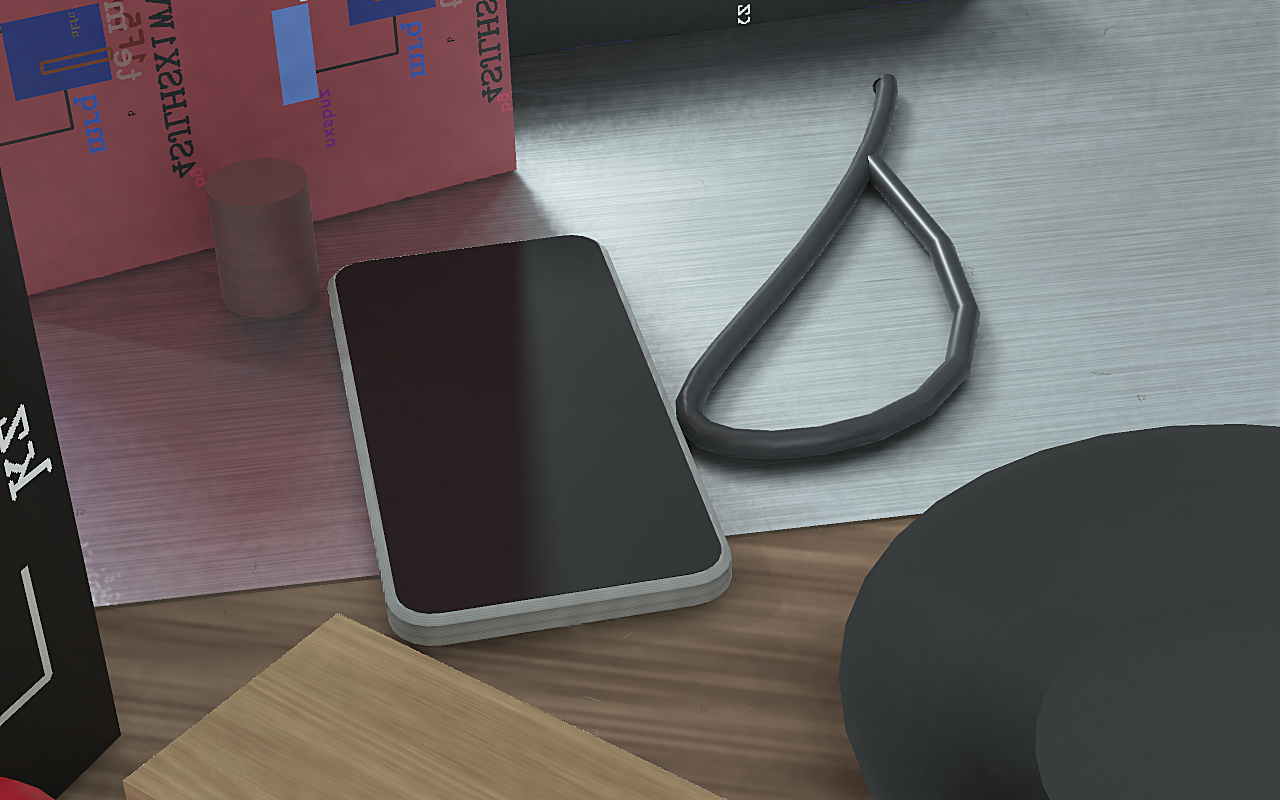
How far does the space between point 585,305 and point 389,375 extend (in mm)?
53

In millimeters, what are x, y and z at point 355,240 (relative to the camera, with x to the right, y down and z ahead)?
(-75, -42, 571)

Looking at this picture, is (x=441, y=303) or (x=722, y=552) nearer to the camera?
(x=722, y=552)

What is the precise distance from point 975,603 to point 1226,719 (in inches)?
2.01

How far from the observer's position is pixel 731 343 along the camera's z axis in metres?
0.513

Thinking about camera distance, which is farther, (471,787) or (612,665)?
(612,665)

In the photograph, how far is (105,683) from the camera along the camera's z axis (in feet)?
1.326

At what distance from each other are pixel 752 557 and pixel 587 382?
0.065 meters

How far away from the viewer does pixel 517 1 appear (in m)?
0.652

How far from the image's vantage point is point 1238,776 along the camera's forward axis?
1.287 feet

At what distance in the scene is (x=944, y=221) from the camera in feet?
1.873

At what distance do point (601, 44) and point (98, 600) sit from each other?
28.4 centimetres

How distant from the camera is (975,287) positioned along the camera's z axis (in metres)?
0.543

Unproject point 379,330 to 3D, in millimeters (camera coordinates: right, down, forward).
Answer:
(-62, -17, 517)

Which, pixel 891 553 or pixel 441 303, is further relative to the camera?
pixel 441 303

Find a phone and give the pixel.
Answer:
[517, 444]

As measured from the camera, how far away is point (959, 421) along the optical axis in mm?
494

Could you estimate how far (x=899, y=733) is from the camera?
0.384 metres
